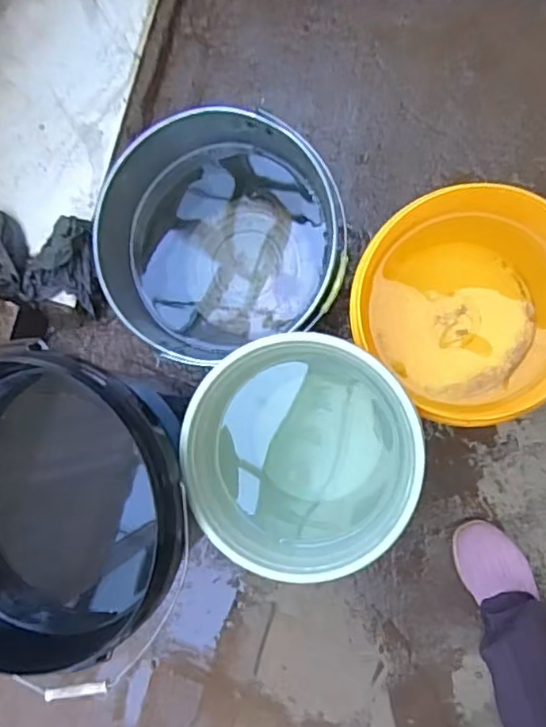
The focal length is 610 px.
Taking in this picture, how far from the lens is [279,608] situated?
3.106 ft

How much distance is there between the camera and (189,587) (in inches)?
37.82

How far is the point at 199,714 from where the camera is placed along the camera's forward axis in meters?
0.958

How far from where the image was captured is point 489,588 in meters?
0.859

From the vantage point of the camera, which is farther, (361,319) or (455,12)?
(455,12)

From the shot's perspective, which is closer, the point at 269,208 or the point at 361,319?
the point at 361,319

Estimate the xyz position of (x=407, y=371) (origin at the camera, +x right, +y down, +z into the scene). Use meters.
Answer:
(0.200, 0.012, 0.894)

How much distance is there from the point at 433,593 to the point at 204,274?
1.964ft

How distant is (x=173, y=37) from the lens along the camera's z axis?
99.1 centimetres

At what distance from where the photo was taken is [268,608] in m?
0.952

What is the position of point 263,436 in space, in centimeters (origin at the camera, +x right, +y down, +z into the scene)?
(-1.3, 10.7, 87.3)

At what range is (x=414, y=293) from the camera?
876mm

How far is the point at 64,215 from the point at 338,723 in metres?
0.896

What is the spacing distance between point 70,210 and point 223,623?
0.694m

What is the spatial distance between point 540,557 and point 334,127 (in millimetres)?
727

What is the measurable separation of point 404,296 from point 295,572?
0.430 meters

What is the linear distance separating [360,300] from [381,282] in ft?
0.678

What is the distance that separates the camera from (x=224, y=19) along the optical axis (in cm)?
99.7

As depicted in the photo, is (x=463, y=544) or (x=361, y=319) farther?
(x=463, y=544)

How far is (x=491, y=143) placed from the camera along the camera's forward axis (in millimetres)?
916

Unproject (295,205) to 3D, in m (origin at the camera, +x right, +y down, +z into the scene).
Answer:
(0.034, -0.226, 0.893)
